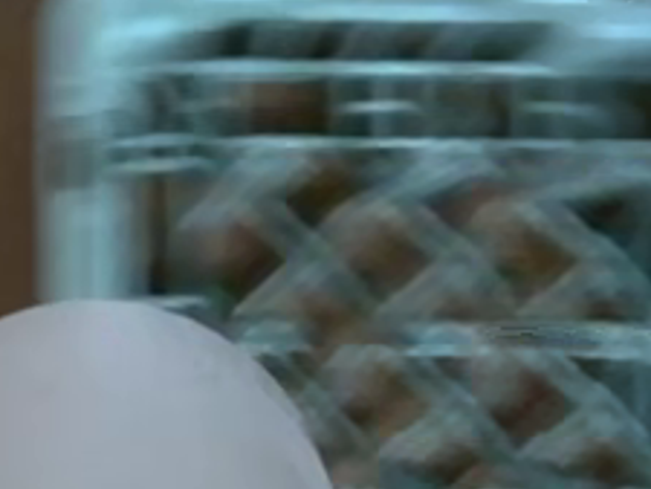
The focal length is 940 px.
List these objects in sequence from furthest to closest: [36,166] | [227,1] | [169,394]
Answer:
[36,166]
[227,1]
[169,394]

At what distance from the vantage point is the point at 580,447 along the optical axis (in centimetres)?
38.3

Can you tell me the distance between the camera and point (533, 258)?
1.262 feet

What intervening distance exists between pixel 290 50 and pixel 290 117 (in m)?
0.02

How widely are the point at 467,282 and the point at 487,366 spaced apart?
33 millimetres

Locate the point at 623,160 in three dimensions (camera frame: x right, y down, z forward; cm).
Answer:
(10.7, -3.0, 39.1)

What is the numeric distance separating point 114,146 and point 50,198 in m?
0.04

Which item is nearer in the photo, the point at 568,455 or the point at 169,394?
the point at 169,394

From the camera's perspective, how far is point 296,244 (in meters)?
0.36

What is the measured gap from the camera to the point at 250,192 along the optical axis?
1.183 feet

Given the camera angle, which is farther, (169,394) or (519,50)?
(519,50)

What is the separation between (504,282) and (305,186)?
0.08m

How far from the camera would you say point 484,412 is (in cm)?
37.6

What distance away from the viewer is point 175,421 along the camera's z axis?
0.09 m

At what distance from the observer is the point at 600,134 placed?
15.32 inches

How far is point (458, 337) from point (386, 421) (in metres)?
0.04

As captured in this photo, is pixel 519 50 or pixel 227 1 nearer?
pixel 227 1

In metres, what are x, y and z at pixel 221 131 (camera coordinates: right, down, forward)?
(-0.040, -0.042, 0.358)

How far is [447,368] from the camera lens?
37.4 centimetres

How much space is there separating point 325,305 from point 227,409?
0.27 m

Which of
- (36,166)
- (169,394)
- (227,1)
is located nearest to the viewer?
(169,394)

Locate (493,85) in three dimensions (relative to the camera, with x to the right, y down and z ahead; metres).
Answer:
(0.059, -0.058, 0.377)

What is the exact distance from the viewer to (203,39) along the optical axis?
13.85 inches
